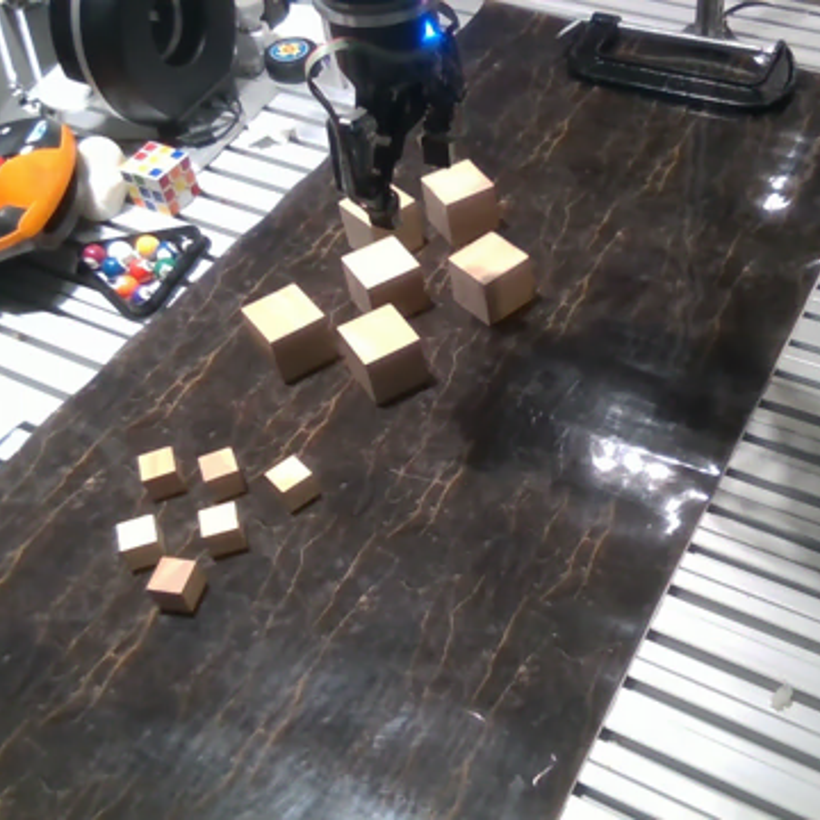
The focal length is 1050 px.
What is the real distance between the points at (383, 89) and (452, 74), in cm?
9.3
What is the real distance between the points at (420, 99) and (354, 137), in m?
0.083
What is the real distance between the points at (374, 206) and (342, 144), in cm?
6.3
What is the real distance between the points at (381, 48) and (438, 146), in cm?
15.0
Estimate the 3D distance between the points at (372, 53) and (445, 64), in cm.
11.0
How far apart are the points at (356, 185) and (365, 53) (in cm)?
9.3
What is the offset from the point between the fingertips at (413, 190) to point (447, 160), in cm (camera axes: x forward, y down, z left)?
1.9, -2.8, -2.6
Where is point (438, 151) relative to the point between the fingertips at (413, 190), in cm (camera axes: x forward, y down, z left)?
1.7, -3.5, -1.8
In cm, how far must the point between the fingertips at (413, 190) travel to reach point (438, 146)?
4.5
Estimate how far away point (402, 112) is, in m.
0.758
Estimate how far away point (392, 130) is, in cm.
76.3
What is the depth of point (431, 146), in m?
0.859
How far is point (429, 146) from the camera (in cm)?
86.0
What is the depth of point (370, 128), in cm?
76.9
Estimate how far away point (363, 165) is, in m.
0.745
